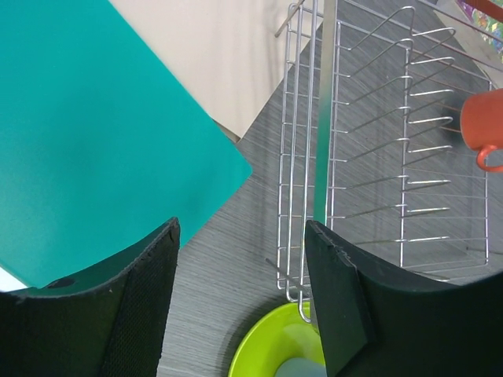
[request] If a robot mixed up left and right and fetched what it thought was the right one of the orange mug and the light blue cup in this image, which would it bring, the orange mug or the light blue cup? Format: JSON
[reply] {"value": "the light blue cup"}
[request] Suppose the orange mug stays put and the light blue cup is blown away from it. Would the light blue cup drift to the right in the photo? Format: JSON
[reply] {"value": "no"}
